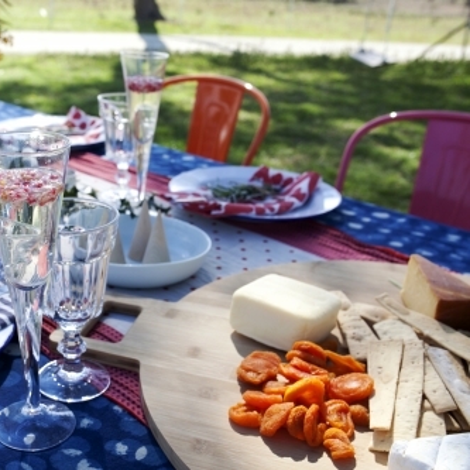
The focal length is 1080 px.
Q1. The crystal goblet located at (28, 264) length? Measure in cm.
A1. Approximately 22.6 cm.

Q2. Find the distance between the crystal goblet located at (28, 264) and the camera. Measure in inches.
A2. Approximately 30.4 in.

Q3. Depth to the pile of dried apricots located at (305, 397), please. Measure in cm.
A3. Approximately 78.2 cm.

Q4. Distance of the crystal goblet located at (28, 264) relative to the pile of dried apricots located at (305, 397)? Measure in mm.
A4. Approximately 223 mm.

